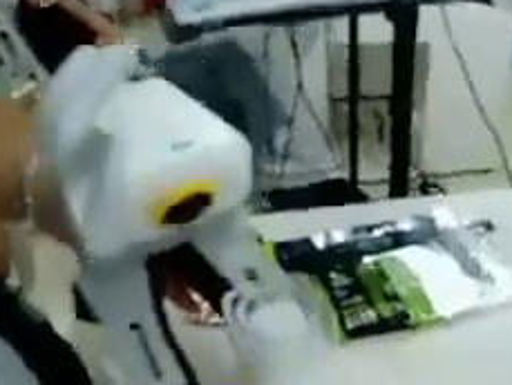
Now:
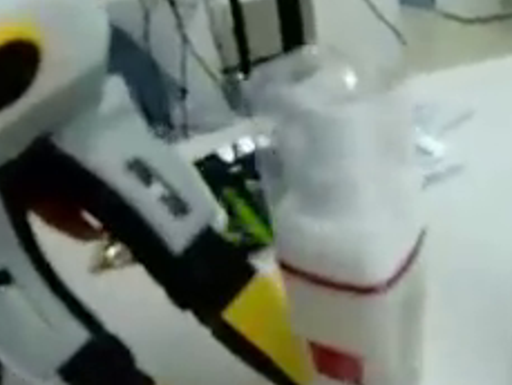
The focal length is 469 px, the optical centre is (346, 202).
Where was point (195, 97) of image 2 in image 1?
[299, 129]
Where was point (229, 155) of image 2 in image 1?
[321, 243]
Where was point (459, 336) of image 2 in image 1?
out of view
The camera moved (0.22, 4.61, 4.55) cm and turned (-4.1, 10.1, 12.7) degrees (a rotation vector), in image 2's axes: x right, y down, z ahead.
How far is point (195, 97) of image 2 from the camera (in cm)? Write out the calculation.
In image 1: (299, 129)
Lens distortion: too large to triangulate
Depth ≈ 128.3 cm
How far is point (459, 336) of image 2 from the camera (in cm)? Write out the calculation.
In image 1: out of view, so can't triangulate
Depth ≈ 18.2 cm
